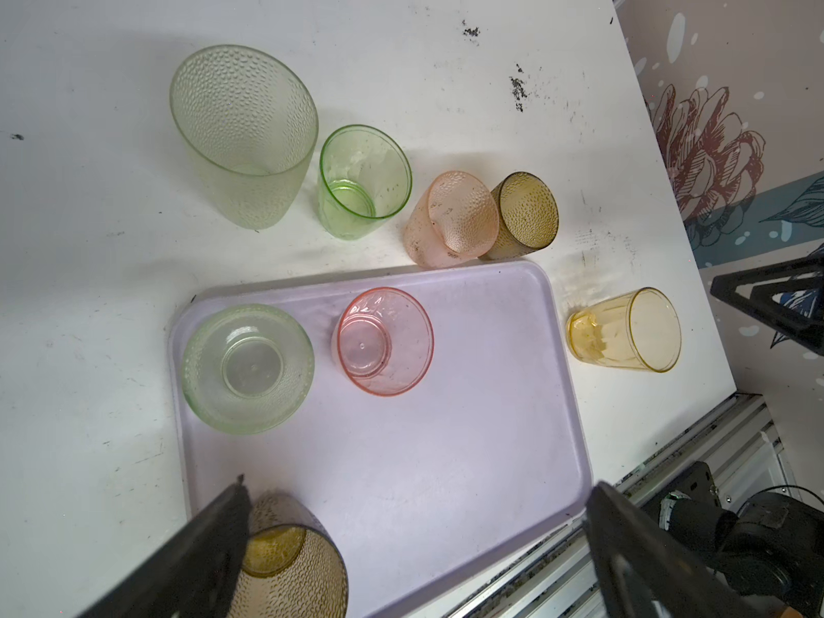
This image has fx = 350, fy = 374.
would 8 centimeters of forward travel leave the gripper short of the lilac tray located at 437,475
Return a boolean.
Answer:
true
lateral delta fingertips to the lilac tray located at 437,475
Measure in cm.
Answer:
2.2 right
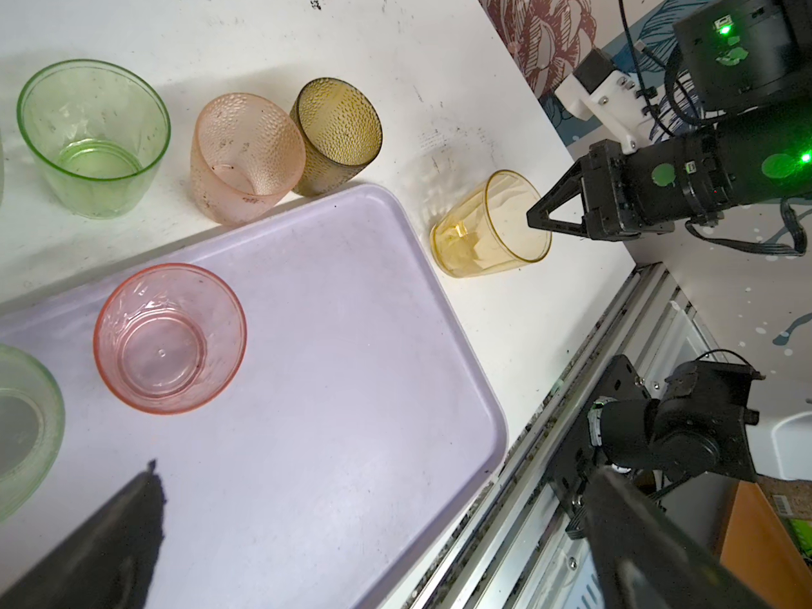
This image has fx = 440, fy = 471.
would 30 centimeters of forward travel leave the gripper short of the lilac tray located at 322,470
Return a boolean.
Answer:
false
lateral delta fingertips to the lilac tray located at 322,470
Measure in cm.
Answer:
3.6 left
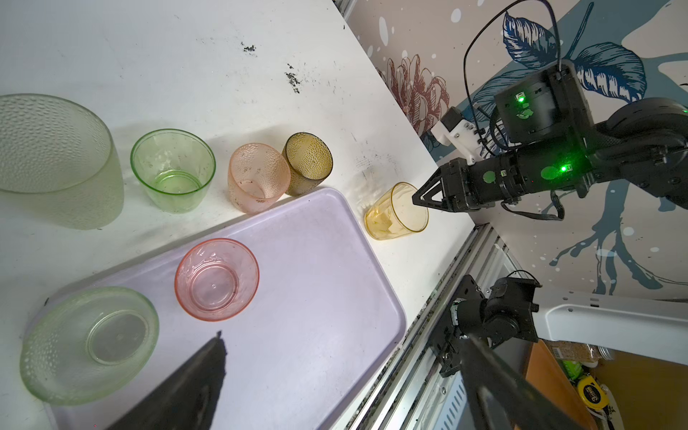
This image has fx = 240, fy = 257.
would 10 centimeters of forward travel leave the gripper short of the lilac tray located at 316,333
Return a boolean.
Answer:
true
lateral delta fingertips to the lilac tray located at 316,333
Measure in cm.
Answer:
3.4 left
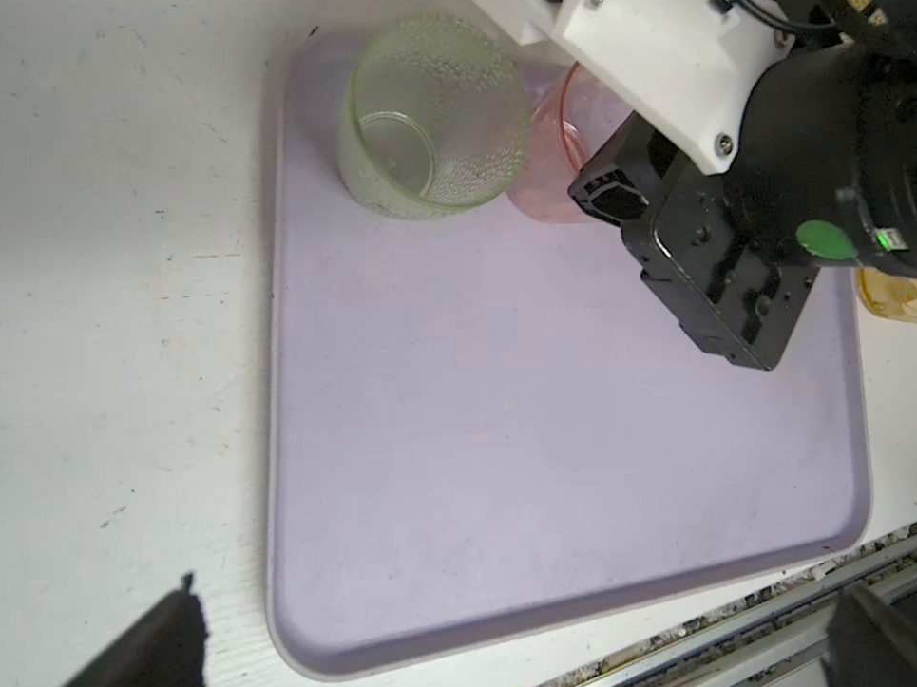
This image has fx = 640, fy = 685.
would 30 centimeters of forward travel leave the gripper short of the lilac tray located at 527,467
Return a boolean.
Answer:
false
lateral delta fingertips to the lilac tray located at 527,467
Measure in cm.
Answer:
0.9 right
